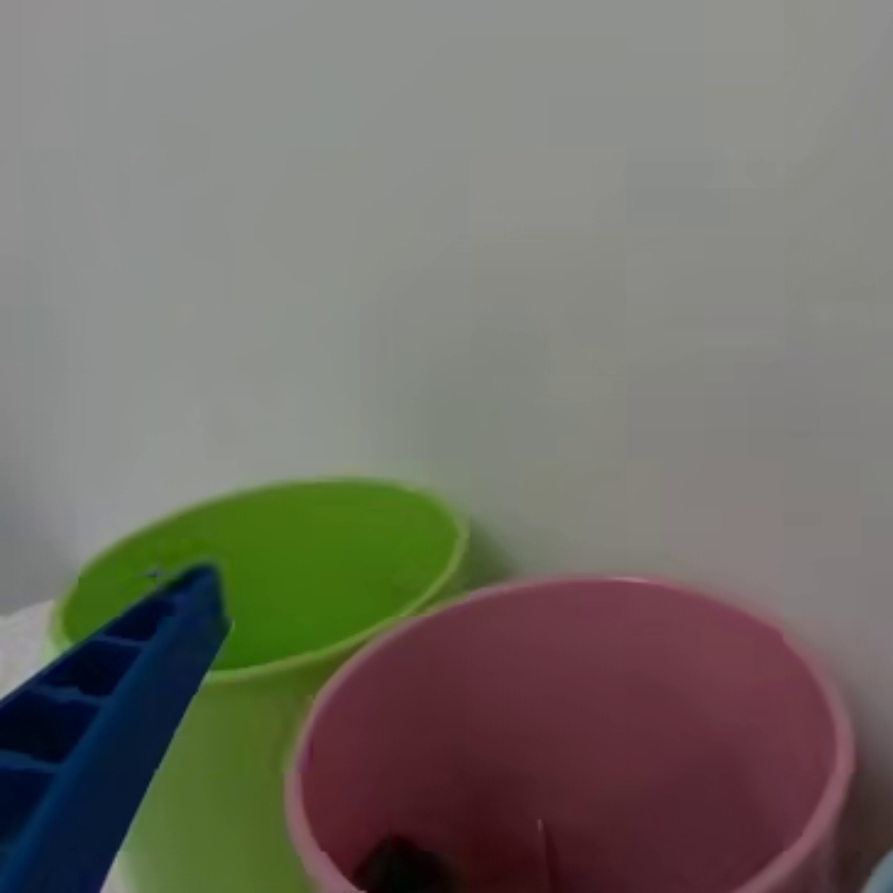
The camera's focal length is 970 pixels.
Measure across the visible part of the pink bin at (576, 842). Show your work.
Physical size ~ 14.2 cm
Edge pixels: (289, 833), (835, 833)
Apparent size = 835 - 289 = 546 px
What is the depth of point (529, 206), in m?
0.385
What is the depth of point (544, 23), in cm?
36.0
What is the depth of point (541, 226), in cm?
38.3
